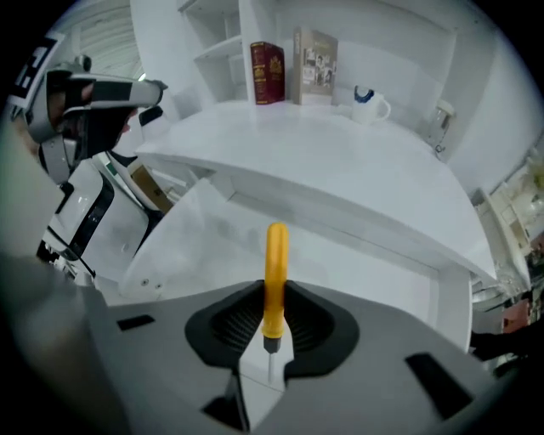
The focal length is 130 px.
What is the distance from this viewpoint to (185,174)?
243 mm

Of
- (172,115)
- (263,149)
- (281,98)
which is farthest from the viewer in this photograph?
(172,115)

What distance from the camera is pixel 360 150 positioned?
0.554ft

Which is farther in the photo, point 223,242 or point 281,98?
point 281,98

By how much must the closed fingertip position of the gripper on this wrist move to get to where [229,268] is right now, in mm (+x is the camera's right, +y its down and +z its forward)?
(-71, 36, 98)

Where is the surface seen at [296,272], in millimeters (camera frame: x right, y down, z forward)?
(35, 90, 197)

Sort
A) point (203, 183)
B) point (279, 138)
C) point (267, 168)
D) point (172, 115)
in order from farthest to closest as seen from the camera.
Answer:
1. point (172, 115)
2. point (203, 183)
3. point (279, 138)
4. point (267, 168)

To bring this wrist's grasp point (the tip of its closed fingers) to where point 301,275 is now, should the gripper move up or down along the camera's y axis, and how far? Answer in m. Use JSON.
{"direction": "down", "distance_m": 0.041}

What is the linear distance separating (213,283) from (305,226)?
0.194 m

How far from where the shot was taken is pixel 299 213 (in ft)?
0.832

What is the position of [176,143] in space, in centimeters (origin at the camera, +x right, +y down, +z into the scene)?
(-22.2, -16.7, 22.5)

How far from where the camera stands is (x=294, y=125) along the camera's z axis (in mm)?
228

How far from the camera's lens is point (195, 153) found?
177mm

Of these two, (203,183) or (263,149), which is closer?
(263,149)

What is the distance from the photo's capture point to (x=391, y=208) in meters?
0.104

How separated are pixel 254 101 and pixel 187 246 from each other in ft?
1.712

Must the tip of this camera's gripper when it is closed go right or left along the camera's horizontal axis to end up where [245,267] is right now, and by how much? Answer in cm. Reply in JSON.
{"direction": "left", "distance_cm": 4.3}

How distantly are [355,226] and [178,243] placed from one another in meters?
0.321

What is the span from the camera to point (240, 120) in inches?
10.60

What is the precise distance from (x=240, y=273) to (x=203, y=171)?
0.657 feet

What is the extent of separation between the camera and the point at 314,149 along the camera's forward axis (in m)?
0.164

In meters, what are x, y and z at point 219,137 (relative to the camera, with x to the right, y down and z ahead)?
(-0.103, -0.150, 0.209)

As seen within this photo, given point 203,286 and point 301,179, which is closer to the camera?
point 301,179

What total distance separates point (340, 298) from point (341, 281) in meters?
0.142

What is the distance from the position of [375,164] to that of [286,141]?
136 millimetres

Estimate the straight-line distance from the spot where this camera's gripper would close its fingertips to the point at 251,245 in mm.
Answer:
126

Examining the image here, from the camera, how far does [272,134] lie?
199 millimetres
